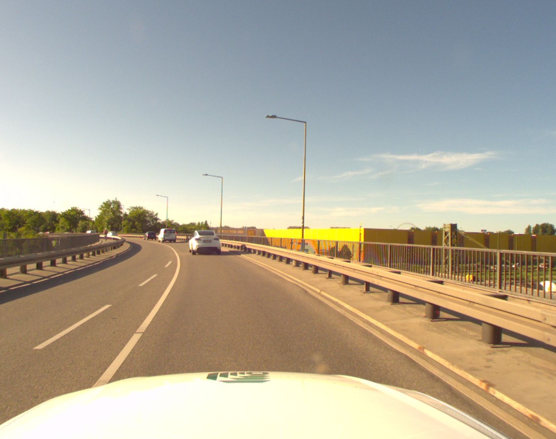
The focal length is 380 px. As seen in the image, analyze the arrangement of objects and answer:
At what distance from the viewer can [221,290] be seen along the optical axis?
9434 millimetres

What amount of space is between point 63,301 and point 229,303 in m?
3.73

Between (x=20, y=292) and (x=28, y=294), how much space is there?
0.66 meters

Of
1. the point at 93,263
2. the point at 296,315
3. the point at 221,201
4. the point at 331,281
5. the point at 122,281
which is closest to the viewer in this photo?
the point at 296,315

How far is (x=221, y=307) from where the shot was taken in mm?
7221

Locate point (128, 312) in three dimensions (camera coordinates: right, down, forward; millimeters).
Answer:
(-2780, 1705, 6673)

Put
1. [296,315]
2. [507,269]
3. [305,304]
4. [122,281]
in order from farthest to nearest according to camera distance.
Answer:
[122,281] → [507,269] → [305,304] → [296,315]

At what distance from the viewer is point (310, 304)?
776cm

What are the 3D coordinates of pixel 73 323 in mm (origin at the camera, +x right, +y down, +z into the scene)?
(-3417, 1705, 5919)

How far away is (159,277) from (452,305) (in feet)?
31.0

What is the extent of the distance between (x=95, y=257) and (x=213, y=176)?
2936 centimetres

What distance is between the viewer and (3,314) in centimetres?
642

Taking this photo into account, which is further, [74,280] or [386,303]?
[74,280]

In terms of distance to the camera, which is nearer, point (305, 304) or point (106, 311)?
point (106, 311)

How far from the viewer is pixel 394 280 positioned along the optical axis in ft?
22.7

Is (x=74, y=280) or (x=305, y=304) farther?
(x=74, y=280)

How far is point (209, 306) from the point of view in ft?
24.3

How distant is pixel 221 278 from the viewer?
11.7 meters

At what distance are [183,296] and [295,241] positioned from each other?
16694mm

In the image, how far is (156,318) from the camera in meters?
6.30

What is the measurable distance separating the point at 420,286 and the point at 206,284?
240 inches

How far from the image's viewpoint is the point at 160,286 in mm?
10050

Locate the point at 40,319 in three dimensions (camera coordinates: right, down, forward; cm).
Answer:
(-417, 173, 616)
